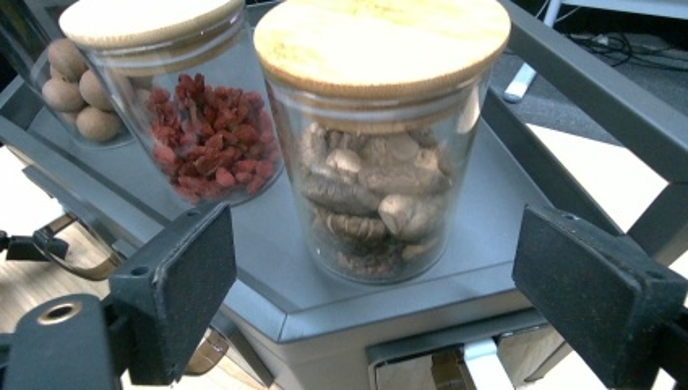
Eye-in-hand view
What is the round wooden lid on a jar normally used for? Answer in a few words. Closing the jar
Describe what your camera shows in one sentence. Between two dark gripper fingers, clear jars with wooden lids stand on a grey surface, holding dried red pieces, brownish dried pieces and round tan items.
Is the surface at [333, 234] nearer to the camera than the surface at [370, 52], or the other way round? surface at [370, 52]
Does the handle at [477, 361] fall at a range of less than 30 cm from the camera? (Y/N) Y
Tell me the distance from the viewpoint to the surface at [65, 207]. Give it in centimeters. 19.9
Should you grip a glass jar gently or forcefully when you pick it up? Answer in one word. Gently
